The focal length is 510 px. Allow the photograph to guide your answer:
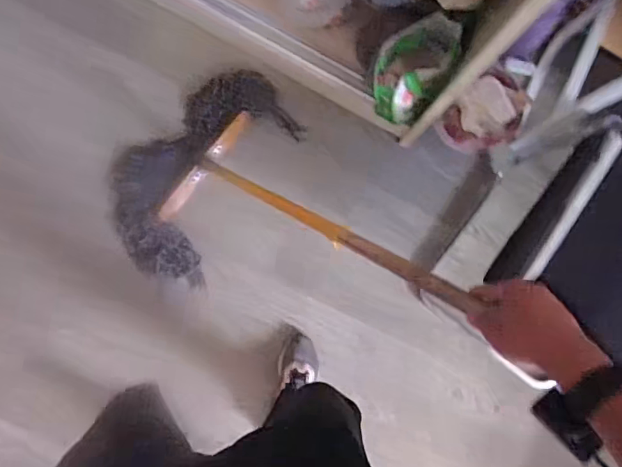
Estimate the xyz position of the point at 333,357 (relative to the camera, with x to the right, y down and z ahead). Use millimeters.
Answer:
(75, 395, 1611)

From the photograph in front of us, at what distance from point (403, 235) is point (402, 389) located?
0.493 meters

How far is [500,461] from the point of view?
1406 millimetres

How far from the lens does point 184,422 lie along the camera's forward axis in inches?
59.24

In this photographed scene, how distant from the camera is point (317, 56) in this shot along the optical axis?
4.831ft

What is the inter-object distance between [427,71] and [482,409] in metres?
0.965

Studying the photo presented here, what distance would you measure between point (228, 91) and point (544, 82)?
1.013m

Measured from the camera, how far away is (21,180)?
1.566 m

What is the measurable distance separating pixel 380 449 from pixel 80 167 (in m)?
1.237

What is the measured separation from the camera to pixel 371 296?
1.581 metres

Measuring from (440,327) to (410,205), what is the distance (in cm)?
38.2

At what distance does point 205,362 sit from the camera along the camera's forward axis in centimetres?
149.7

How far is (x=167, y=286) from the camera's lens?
1.462m

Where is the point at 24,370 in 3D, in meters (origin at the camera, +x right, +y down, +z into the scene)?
(-0.784, 0.382, 1.500)

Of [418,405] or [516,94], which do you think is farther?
[418,405]

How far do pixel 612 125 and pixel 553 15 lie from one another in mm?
639

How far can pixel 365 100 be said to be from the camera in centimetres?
149.8

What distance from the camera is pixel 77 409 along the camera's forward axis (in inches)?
58.62

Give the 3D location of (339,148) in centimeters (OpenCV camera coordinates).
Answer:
(9.1, -25.3, 153.1)
